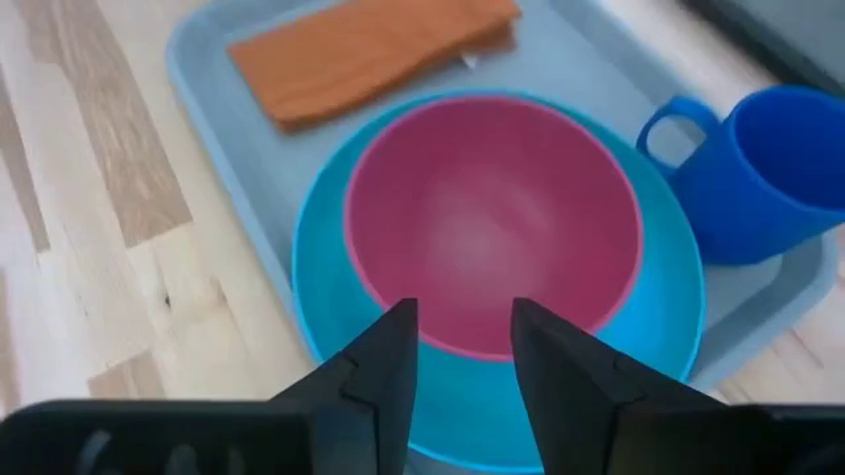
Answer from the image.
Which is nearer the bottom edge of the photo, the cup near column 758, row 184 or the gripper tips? the gripper tips
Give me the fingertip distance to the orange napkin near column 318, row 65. about 31.7 cm
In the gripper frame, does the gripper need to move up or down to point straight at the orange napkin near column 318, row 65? up
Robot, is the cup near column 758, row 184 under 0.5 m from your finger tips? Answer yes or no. yes
